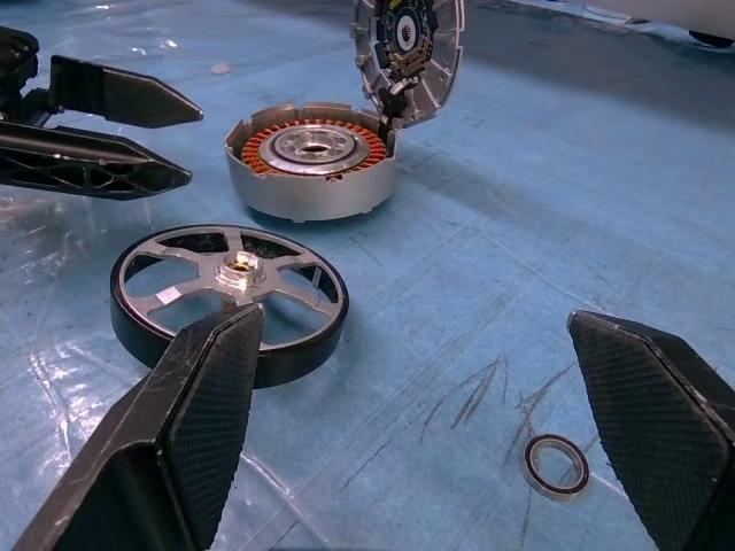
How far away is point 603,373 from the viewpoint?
0.089 metres

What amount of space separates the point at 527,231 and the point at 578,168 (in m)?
0.085

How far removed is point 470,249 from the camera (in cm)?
22.7

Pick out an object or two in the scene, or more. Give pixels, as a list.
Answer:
- small dark ring (557, 465)
- rotor (231, 301)

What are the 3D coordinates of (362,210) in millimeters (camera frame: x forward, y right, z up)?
(233, 0, 34)

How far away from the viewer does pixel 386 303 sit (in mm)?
198

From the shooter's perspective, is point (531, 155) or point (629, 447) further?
point (531, 155)

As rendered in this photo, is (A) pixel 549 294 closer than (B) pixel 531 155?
Yes

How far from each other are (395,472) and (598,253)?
0.155m

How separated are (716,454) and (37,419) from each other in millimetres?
187

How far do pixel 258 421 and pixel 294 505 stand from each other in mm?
31

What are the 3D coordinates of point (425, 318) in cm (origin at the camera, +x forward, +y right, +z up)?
(19.2, 2.7, -1.8)

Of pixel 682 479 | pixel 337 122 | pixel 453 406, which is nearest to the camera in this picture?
pixel 682 479

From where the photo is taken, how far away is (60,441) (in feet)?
0.491

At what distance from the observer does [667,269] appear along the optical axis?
218 mm

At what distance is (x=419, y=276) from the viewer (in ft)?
0.695

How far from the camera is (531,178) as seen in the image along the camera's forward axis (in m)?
0.279

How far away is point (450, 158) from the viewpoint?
296 mm
